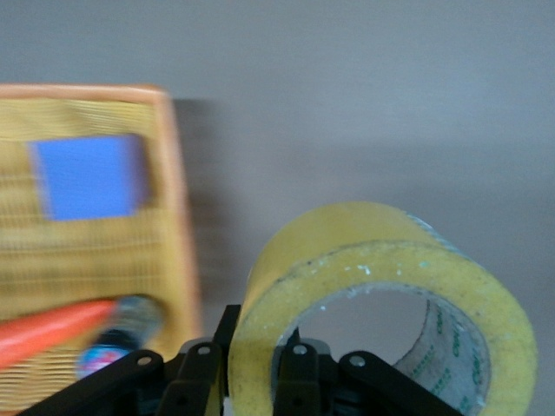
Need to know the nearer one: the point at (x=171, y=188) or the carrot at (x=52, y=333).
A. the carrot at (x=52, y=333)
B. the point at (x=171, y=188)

B

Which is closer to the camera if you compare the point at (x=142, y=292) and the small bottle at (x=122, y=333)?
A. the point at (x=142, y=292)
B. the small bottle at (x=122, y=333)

B

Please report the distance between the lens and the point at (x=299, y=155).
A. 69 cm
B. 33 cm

B

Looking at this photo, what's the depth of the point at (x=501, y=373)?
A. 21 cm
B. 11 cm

B

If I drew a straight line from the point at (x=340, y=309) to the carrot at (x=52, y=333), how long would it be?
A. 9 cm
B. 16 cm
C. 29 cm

C

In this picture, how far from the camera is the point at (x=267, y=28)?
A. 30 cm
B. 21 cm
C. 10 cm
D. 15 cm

A

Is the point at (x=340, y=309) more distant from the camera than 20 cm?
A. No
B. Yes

B

